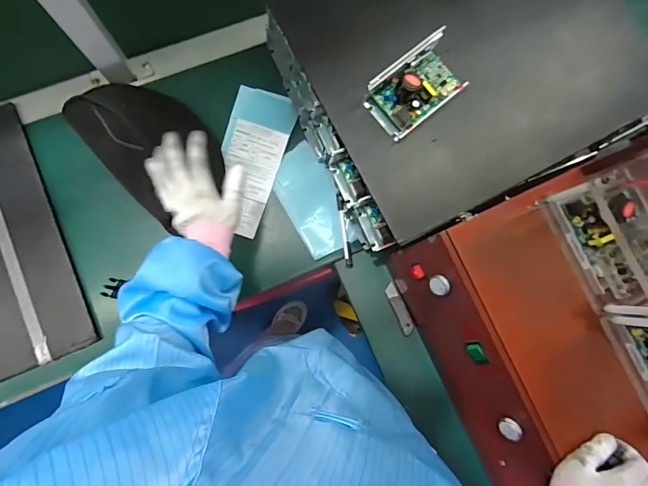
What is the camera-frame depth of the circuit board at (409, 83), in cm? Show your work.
Edges: (365, 97), (443, 33)
Physical size across the view ≈ 13.1 cm
Size in the image = √((443 − 365)² + (97 − 33)²) = 101 px
Focal length ≈ 360 px
Distance = focal length × physical size ÷ size in the image = 360 × 13.1 ÷ 101 = 46.7 cm
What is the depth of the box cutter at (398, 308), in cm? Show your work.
Edges: (389, 283), (411, 333)
Physical size across the view ≈ 8.7 cm
Size in the image = √((411 − 389)² + (333 − 283)²) = 55 px
Distance = focal length × physical size ÷ size in the image = 360 × 8.7 ÷ 55 = 56.9 cm
